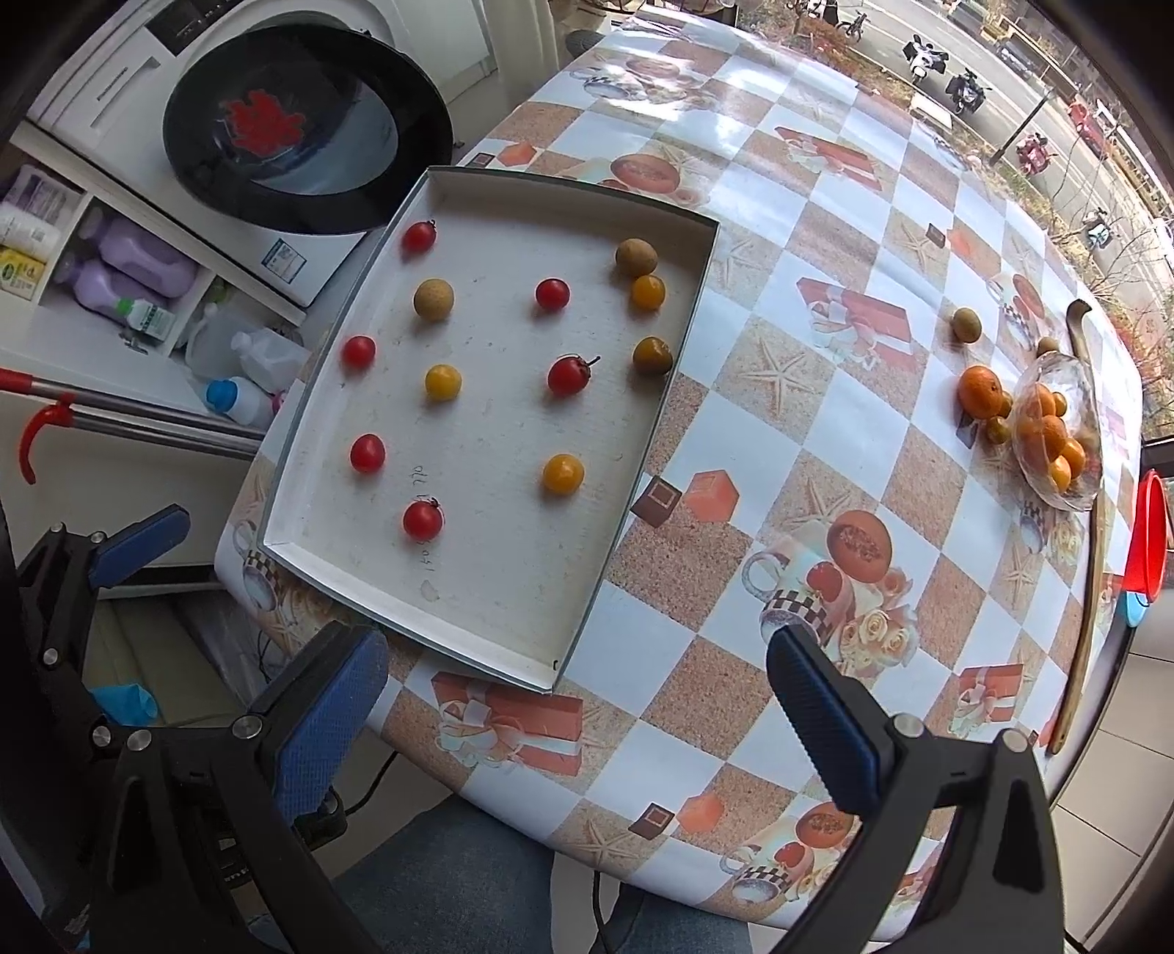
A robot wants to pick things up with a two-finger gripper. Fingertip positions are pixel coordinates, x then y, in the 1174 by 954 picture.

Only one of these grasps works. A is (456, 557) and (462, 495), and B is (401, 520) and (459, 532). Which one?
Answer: B

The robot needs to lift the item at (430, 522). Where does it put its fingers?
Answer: [[429, 559], [431, 484]]

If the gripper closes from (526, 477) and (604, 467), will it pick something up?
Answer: Yes

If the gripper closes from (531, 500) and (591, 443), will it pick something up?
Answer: Yes

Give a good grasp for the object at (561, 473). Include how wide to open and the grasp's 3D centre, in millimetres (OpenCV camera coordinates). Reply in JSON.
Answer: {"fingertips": [[528, 476], [602, 472]], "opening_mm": 42, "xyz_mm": [-6, -15, 252]}

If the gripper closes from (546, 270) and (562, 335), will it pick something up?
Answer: Yes

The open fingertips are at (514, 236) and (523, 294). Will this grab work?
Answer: No

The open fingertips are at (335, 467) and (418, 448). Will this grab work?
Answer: Yes

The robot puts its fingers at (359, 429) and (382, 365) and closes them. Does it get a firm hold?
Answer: No

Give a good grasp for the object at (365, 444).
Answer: [[364, 490], [385, 421]]

